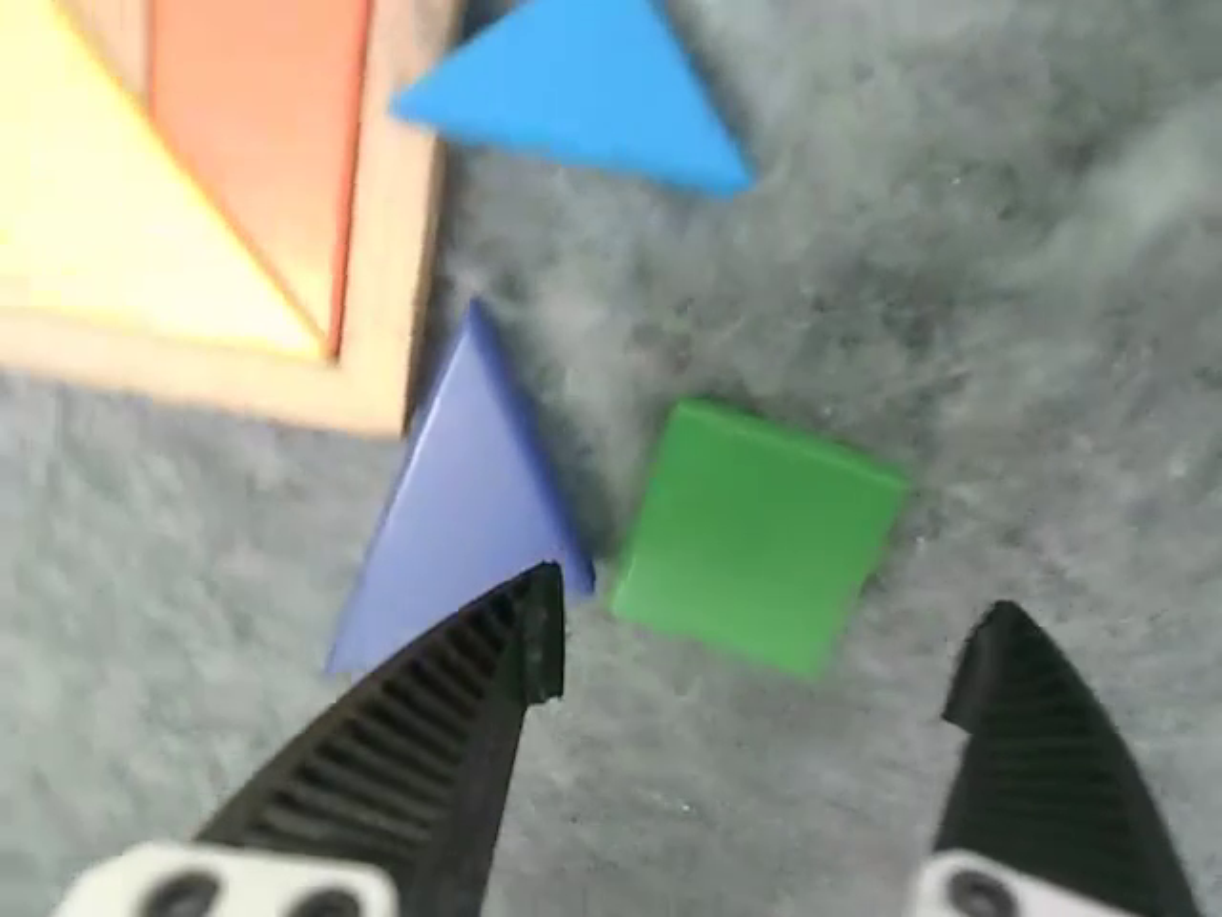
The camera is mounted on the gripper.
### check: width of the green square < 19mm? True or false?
False.

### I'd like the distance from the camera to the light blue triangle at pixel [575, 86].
Estimated at 111mm.

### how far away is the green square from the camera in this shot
Roughly 130mm from the viewpoint.

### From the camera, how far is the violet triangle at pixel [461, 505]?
Somewhere near 130mm.

